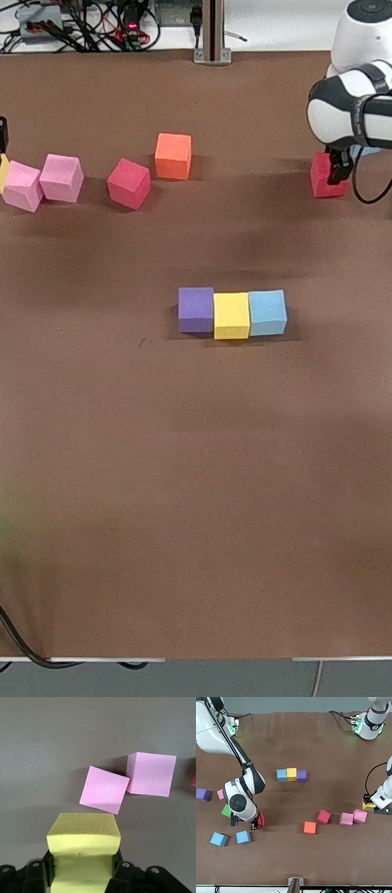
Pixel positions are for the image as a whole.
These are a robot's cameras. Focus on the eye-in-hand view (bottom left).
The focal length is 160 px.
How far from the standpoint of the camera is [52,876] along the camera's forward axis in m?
0.130

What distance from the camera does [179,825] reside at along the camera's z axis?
319 millimetres

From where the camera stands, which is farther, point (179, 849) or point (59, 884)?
point (179, 849)

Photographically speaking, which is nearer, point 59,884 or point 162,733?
point 59,884

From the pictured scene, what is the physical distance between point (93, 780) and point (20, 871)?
0.511ft

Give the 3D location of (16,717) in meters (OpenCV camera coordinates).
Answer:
(-0.144, -0.137, 0.276)

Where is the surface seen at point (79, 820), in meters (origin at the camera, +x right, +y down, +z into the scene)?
(-0.019, 0.026, 0.162)

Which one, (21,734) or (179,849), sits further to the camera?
(179,849)

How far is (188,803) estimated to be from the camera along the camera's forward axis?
312 millimetres

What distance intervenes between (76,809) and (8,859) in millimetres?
182

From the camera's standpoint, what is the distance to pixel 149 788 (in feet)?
0.799

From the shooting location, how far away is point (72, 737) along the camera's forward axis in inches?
11.19

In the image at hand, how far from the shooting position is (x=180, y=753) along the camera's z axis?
294 millimetres

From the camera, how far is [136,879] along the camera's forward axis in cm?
10.7

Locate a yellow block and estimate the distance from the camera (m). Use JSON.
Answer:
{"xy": [83, 837], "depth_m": 0.128}

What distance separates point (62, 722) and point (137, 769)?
0.515ft

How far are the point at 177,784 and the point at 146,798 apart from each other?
0.212 feet

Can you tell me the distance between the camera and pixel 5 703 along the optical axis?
0.271 meters
